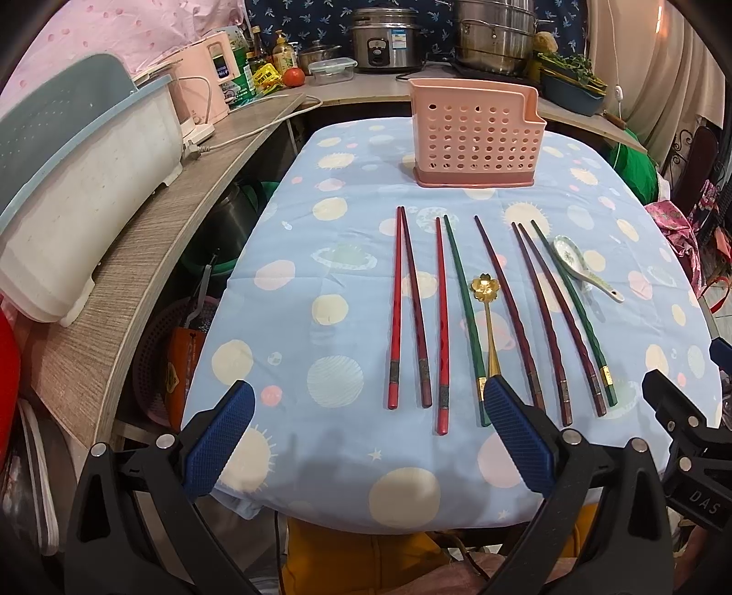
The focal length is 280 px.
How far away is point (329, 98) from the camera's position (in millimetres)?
585

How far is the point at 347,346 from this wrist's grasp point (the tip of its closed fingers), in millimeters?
115

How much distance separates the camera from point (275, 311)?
10.74 inches

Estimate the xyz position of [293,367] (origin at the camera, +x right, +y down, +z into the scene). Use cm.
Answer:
(-6.5, 6.2, 23.7)

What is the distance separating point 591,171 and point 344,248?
51.2 cm

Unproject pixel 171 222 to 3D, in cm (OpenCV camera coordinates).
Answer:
(-24.6, -9.4, 28.4)

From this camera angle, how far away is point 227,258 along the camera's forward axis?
1.852 ft

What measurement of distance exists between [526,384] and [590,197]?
352mm

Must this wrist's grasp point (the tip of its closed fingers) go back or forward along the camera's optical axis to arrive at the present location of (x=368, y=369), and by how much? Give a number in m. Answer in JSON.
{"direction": "forward", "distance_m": 0.099}

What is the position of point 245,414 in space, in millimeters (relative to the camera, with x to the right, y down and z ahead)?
(-49, 47, 98)

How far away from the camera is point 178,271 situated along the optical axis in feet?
1.87

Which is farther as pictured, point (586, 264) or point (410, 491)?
point (586, 264)

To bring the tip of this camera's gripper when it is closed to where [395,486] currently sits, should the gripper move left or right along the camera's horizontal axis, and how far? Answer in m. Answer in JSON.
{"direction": "right", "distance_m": 0.021}

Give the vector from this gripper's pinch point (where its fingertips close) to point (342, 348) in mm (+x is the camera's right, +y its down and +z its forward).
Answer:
(-21, 10, 113)

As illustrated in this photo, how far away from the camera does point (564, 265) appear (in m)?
0.26

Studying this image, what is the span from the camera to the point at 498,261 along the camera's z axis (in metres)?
0.28

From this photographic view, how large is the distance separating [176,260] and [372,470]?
0.946 ft

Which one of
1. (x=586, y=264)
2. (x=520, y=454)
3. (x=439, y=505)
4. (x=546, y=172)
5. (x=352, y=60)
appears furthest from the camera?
(x=352, y=60)

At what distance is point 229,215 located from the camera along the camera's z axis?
1.779 feet

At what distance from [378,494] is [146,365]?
1.836ft

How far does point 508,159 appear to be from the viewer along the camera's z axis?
32.0cm

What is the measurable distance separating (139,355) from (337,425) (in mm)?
536

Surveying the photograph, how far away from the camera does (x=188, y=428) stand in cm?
7.0

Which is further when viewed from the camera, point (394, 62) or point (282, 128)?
point (394, 62)

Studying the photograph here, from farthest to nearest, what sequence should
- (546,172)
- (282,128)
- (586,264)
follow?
(282,128), (546,172), (586,264)

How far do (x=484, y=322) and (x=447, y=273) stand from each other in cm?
6.4

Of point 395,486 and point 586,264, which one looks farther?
point 586,264
